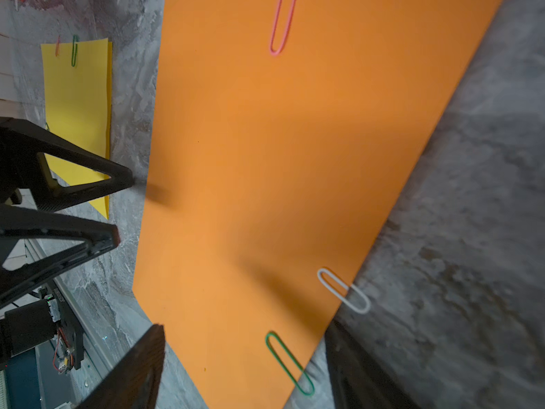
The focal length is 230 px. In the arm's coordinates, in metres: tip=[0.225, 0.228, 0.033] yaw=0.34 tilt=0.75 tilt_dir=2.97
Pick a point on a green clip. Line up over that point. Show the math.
Green clip: at (289, 363)
Spot straight below the gripper: (278, 312)
Gap right in the image ≈ 0.007 m
Gap up in the image ≈ -0.023 m
Image right, in the arm's axes = (cos(yaw), sin(yaw)) = (cos(0.34), sin(0.34)) = (0.943, 0.333)
Image up, in the arm's axes = (-sin(yaw), cos(yaw)) = (-0.333, 0.943)
Move = gap right * image right + gap up * image up = 0.007 * (0.943, 0.333) + (-0.023) * (-0.333, 0.943) = (0.014, -0.019) m
New position = tip + move = (0.225, 0.228) + (0.014, -0.019) = (0.239, 0.209) m
Distance to move = sqrt(0.014^2 + (-0.019)^2) = 0.024 m
Lined up to begin with (within 0.02 m)? 0.024 >= 0.02, so no
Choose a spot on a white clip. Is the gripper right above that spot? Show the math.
White clip: at (344, 290)
Spot straight below the gripper: (278, 312)
Gap right in the image ≈ 0.030 m
Gap up in the image ≈ 0.020 m
Image right, in the arm's axes = (cos(yaw), sin(yaw)) = (cos(0.34), sin(0.34)) = (0.943, 0.333)
Image up, in the arm's axes = (-sin(yaw), cos(yaw)) = (-0.333, 0.943)
Move = gap right * image right + gap up * image up = 0.030 * (0.943, 0.333) + 0.020 * (-0.333, 0.943) = (0.022, 0.029) m
New position = tip + move = (0.225, 0.228) + (0.022, 0.029) = (0.247, 0.257) m
Distance to move = sqrt(0.022^2 + 0.029^2) = 0.036 m
Lined up (within 0.02 m)? 0.036 >= 0.02, so no
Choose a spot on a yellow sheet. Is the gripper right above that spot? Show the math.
Yellow sheet: at (77, 100)
Spot straight below the gripper: (278, 312)
Gap right in the image ≈ -0.247 m
Gap up in the image ≈ 0.133 m
Image right, in the arm's axes = (cos(yaw), sin(yaw)) = (cos(0.34), sin(0.34)) = (0.943, 0.333)
Image up, in the arm's axes = (-sin(yaw), cos(yaw)) = (-0.333, 0.943)
Move = gap right * image right + gap up * image up = -0.247 * (0.943, 0.333) + 0.133 * (-0.333, 0.943) = (-0.277, 0.043) m
New position = tip + move = (0.225, 0.228) + (-0.277, 0.043) = (-0.052, 0.271) m
Distance to move = sqrt((-0.277)^2 + 0.043^2) = 0.280 m
Lined up (within 0.02 m)? 0.280 >= 0.02, so no
